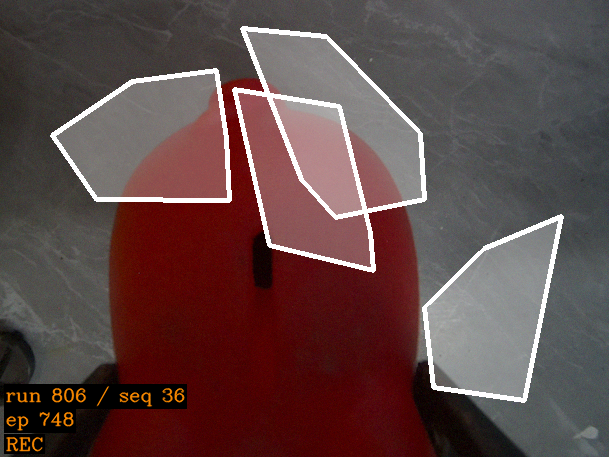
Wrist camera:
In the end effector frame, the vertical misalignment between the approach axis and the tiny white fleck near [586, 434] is 4 in down.
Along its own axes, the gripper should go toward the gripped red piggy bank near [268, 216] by 0 in left and 2 in up.
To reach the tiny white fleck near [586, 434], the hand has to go right.
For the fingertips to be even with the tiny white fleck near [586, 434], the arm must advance 2 in.
